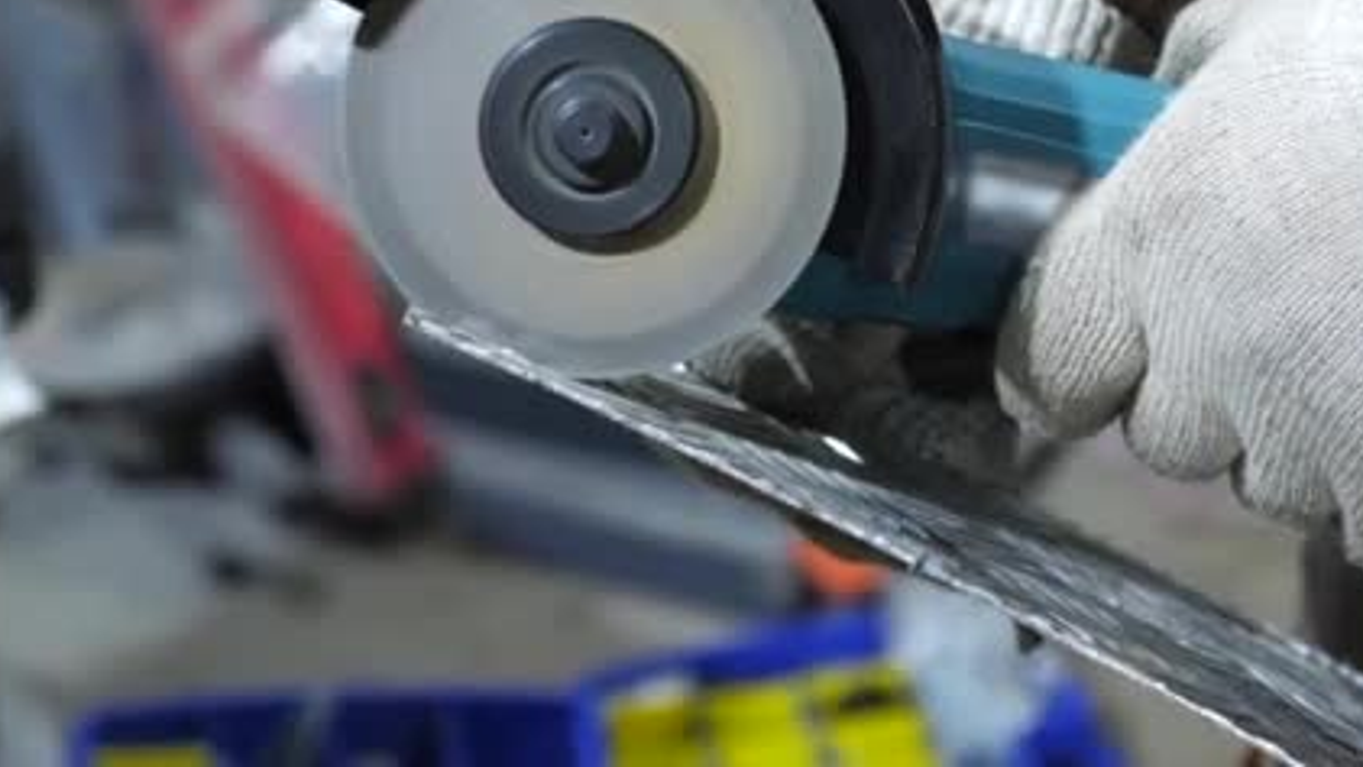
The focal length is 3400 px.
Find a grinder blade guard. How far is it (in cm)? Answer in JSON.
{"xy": [626, 69], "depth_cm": 76.7}
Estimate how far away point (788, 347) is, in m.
0.868
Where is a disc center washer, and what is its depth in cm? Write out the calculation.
Position in the image: (590, 134)
Edges: (551, 24), (632, 247)
Apparent size = sqrt((632 - 551)**2 + (247 - 24)**2) = 237 px
True size ~ 5.4 cm
Distance from the camera = focal length * true size / apparent size = 3400 * 5.4 / 237 = 77.5 cm
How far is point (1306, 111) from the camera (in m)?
0.811
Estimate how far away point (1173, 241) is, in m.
0.833
